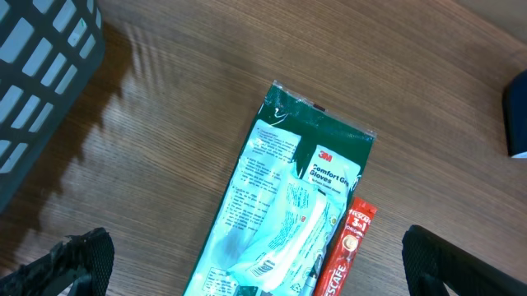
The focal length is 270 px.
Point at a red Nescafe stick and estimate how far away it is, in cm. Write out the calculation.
Location: (363, 210)
Edge pixels: (335, 246), (355, 255)
Span in pixels = sqrt((355 - 335)**2 + (255 - 246)**2) = 22 px
Real span ~ 2.5 cm
Depth = focal length * real span / span in pixels = 270 * 2.5 / 22 = 30.7 cm
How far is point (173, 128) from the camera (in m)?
0.28
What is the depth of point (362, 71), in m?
0.34
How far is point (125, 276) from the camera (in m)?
0.26
